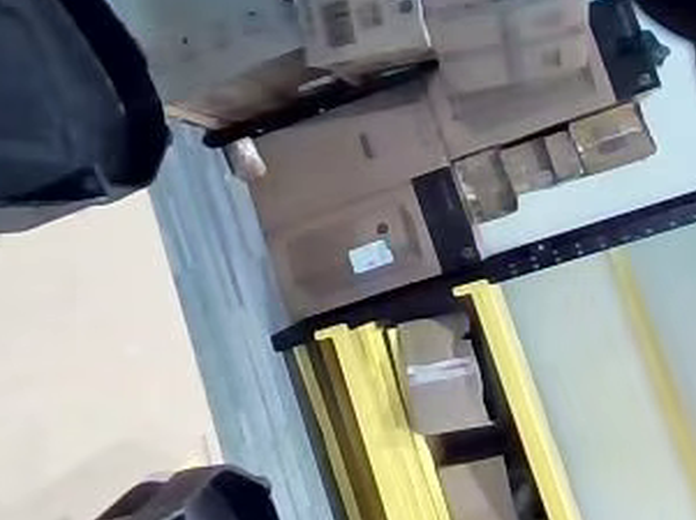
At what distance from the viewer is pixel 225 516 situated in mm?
401

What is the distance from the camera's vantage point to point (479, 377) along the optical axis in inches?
61.74

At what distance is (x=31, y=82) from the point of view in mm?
326

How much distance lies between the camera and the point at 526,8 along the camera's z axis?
4.212 ft

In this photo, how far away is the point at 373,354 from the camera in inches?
62.85

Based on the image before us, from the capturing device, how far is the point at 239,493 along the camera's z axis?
1.331 ft

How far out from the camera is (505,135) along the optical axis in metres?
1.619

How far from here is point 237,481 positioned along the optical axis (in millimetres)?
400
